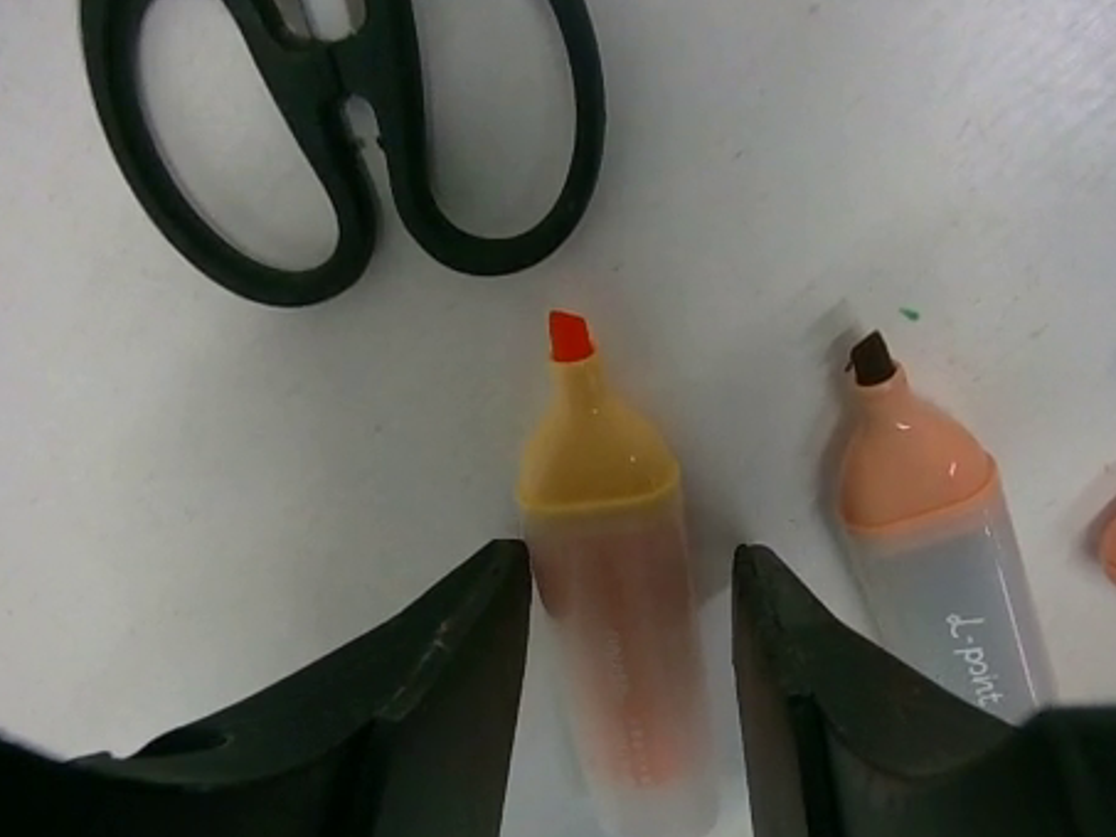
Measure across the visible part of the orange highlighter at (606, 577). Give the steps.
True span ≈ 2.3 cm
Opposite edges: (538, 586), (687, 568)
Span in pixels = √((687 - 538)² + (586 - 568)²) = 150 px
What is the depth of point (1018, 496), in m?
0.145
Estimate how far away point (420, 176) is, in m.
0.116
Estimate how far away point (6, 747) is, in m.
0.037
